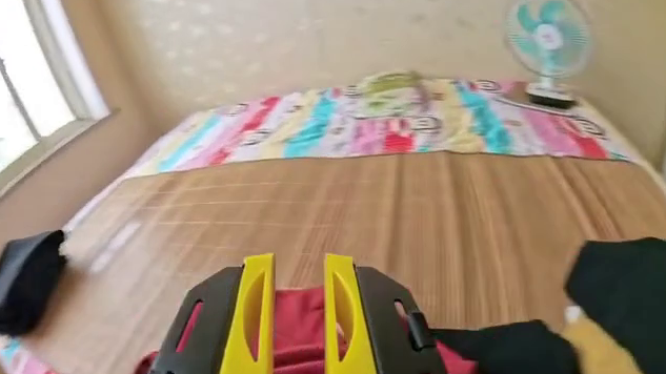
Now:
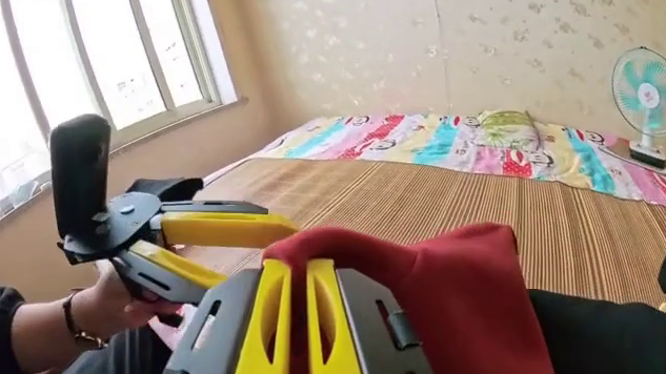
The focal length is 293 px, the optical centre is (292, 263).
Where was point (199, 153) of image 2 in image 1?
[76, 182]
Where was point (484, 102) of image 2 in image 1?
[363, 67]
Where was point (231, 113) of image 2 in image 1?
[105, 128]
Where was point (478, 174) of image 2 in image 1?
[354, 158]
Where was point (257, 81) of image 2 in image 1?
[126, 87]
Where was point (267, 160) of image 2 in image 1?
[140, 179]
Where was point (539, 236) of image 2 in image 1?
[419, 228]
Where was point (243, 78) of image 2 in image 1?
[112, 88]
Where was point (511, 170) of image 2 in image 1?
[392, 145]
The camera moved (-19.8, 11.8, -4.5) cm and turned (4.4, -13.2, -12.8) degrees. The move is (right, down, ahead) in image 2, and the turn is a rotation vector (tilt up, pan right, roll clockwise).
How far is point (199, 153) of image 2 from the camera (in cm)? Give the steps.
Same point in image 1: (76, 182)
Lens distortion: too large to triangulate
Depth by eye ≈ 189.1 cm
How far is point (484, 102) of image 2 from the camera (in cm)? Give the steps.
Same point in image 1: (363, 67)
Lens distortion: too large to triangulate
Depth by eye ≈ 134.5 cm
